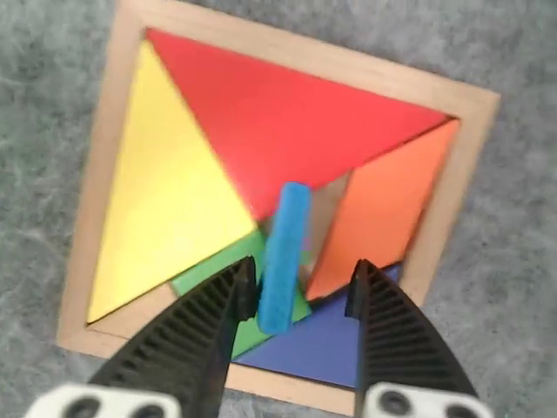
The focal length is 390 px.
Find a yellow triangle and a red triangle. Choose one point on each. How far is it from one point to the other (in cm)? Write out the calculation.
Yellow triangle: at (170, 192), depth ≈ 13.0 cm
Red triangle: at (287, 113), depth ≈ 12.5 cm
Gap in the image plane ≈ 4.6 cm
Depth gap = 13.0 - 12.5 = 0.5 cm
Total distance = √(gap in the image plane² + depth gap²) = √(4.6² + 0.5²) = 4.6 cm
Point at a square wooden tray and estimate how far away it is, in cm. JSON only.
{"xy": [97, 173], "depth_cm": 13.1}
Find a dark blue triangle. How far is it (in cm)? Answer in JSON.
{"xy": [321, 343], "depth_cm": 13.9}
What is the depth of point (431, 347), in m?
0.089
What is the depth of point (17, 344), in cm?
14.9
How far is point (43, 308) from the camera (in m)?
0.147
